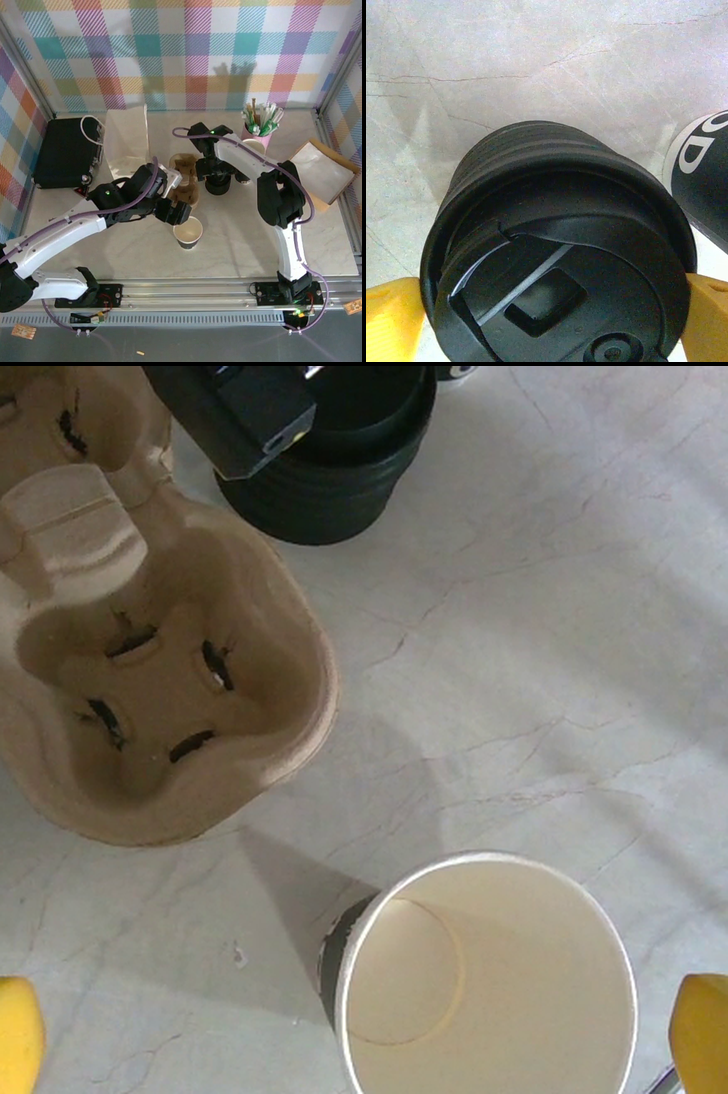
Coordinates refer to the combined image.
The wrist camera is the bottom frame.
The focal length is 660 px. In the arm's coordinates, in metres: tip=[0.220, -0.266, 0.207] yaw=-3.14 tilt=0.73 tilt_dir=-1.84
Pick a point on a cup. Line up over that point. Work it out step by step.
Cup: pixel (493, 1014)
Spot straight below the gripper: (248, 959)
Error right in the picture ~ 0.091 m
Error up in the picture ~ -0.020 m
Picture right, in the arm's axes = (cos(yaw), sin(yaw)) = (cos(-3.14), sin(-3.14)) = (-1.000, -0.002)
Picture up, in the arm's axes = (-sin(yaw), cos(yaw)) = (0.002, -1.000)
Move = error right * picture right + error up * picture up = 0.091 * (-1.000, -0.002) + (-0.020) * (0.002, -1.000) = (-0.091, 0.020) m
Goal = tip + move = (0.220, -0.266) + (-0.091, 0.020) = (0.129, -0.246) m
Length of the move = sqrt((-0.091)**2 + 0.020**2) = 0.093 m
Lined up to begin with (within 0.02 m)? 0.093 >= 0.02, so no
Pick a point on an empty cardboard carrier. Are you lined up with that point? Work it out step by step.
Empty cardboard carrier: pixel (144, 682)
Spot straight below the gripper: (248, 959)
Error right in the picture ~ -0.046 m
Error up in the picture ~ 0.105 m
Picture right, in the arm's axes = (cos(yaw), sin(yaw)) = (cos(-3.14), sin(-3.14)) = (-1.000, -0.002)
Picture up, in the arm's axes = (-sin(yaw), cos(yaw)) = (0.002, -1.000)
Move = error right * picture right + error up * picture up = -0.046 * (-1.000, -0.002) + 0.105 * (0.002, -1.000) = (0.046, -0.105) m
Goal = tip + move = (0.220, -0.266) + (0.046, -0.105) = (0.266, -0.371) m
Length of the move = sqrt(0.046**2 + (-0.105)**2) = 0.115 m
Lined up (within 0.02 m)? 0.115 >= 0.02, so no
